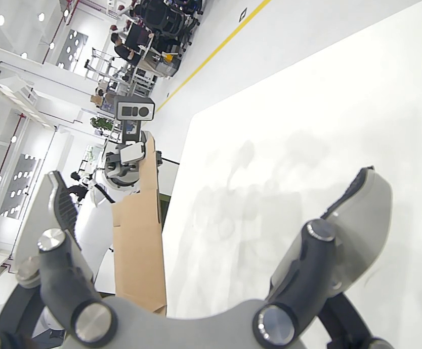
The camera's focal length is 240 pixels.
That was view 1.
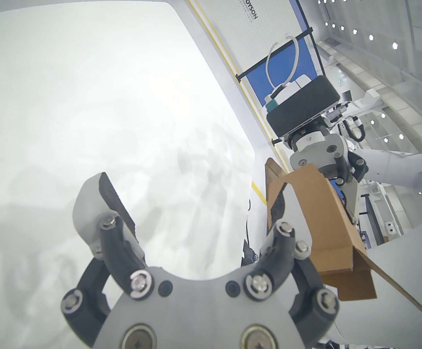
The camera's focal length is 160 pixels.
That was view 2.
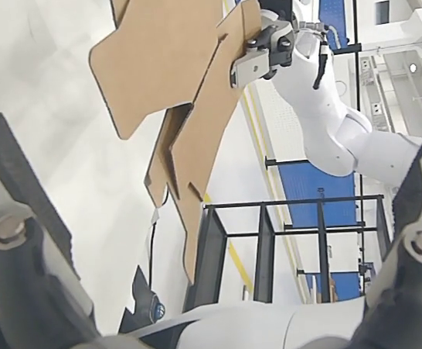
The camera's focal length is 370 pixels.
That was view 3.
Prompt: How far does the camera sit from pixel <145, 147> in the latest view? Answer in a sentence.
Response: I'd say 51.9 cm.

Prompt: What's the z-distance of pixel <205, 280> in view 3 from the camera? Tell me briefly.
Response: Somewhere near 233.5 cm.

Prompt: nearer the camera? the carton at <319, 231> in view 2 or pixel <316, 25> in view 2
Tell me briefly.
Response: Going with the carton at <319, 231> in view 2.

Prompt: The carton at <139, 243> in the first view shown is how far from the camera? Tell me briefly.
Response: 27.0 cm from the camera.

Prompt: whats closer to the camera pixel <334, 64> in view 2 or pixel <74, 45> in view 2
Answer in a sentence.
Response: Pixel <74, 45> in view 2 is closer to the camera.

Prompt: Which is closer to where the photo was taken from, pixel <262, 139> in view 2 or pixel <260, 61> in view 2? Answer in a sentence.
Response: Pixel <260, 61> in view 2 sits closer.

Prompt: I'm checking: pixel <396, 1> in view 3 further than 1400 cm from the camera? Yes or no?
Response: No

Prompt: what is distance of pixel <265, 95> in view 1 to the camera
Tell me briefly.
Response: Estimated at 48.0 cm.

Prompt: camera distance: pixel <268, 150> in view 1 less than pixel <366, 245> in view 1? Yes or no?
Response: No

